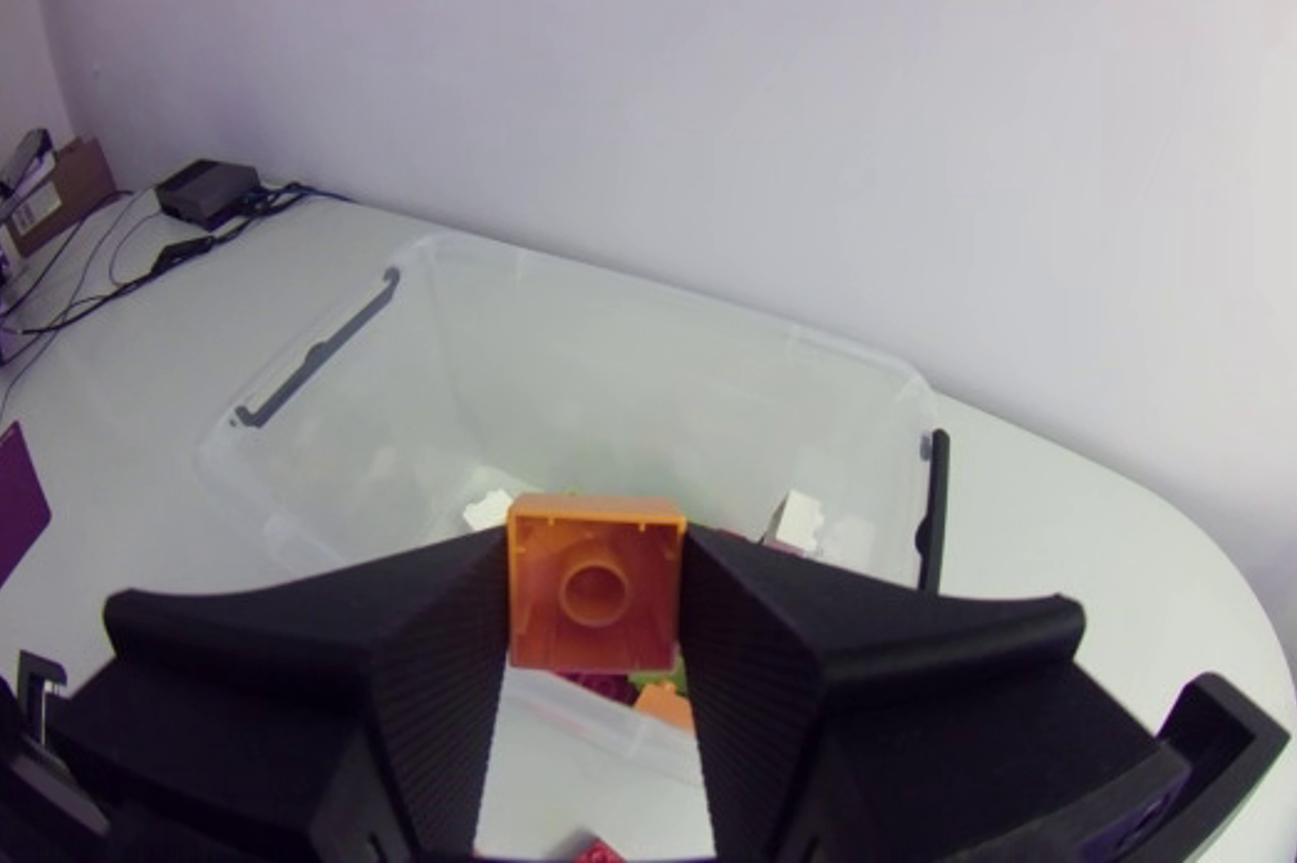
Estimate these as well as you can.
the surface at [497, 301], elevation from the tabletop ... 15.0 cm
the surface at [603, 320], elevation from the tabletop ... 15.6 cm
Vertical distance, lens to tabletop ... 33.5 cm
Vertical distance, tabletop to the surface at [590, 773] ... 0.0 cm
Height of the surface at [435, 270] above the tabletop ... 16.2 cm
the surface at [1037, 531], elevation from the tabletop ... 0.0 cm
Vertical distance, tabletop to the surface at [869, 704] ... 28.9 cm
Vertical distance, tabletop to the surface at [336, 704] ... 29.0 cm
